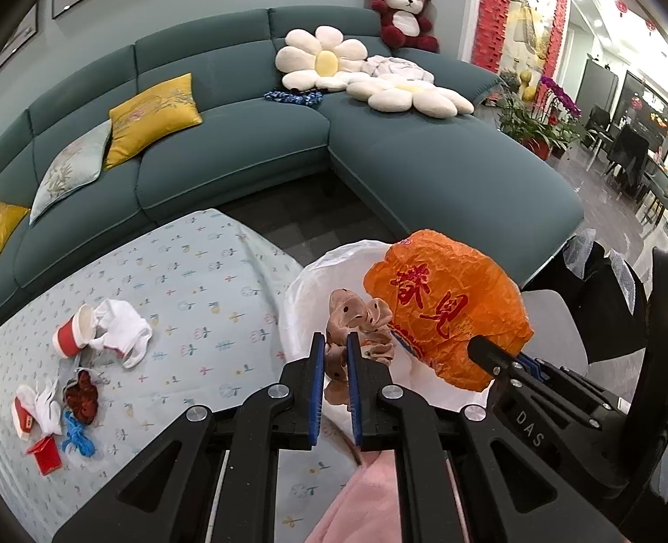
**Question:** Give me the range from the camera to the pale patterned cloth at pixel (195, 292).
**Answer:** 340 millimeters

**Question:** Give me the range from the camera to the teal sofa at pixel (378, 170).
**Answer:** 679 millimeters

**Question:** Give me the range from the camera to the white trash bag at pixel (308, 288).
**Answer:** 314 millimeters

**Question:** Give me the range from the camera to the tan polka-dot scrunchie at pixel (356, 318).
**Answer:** 137 millimeters

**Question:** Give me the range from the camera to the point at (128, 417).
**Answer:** 222 millimeters

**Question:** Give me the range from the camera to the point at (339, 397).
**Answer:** 136 millimeters

